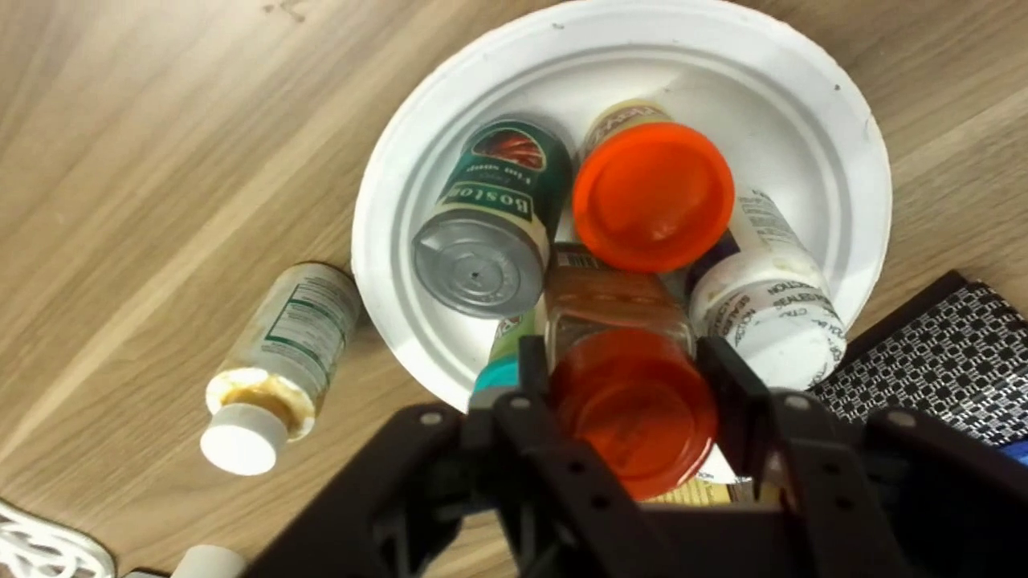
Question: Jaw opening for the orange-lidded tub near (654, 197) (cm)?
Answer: 5.0

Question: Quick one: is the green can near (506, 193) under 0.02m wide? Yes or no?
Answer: no

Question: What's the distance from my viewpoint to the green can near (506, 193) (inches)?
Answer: 7.3

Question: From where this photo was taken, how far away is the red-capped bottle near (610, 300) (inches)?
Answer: 7.0

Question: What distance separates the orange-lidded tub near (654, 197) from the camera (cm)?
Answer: 18.8

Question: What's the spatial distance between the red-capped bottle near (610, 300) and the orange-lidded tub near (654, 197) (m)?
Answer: 0.038

